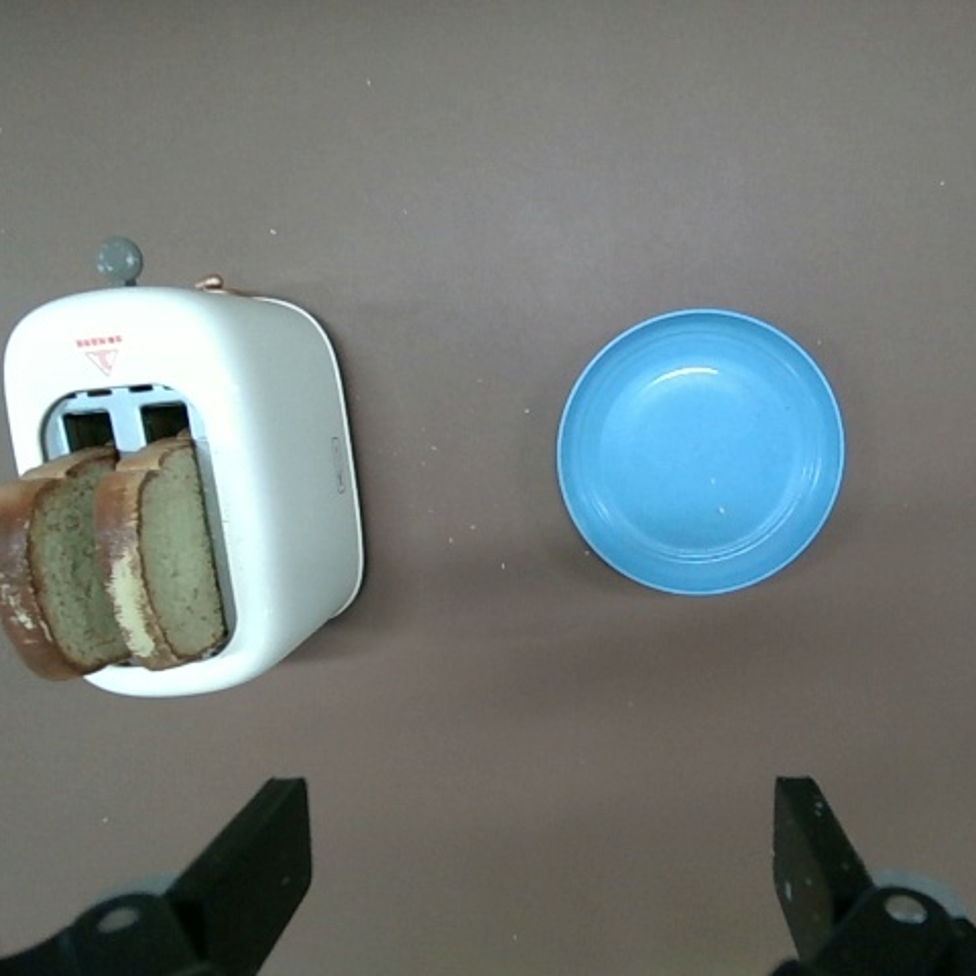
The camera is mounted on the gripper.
I need to line up with the blue plate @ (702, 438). How far sideways? Round it.
=> right 3 in
Could you tell me the side and height adjustment to line the gripper up with the tan bread slice @ (43, 568)? Round it.
=> left 9 in, up 1 in
What's the forward offset of the blue plate from the fingertips along the tool axis? Round it.
=> approx. 16 in
Can you tell how far the tan bread slice @ (43, 568) is from the camera? Round it.
=> approx. 14 in
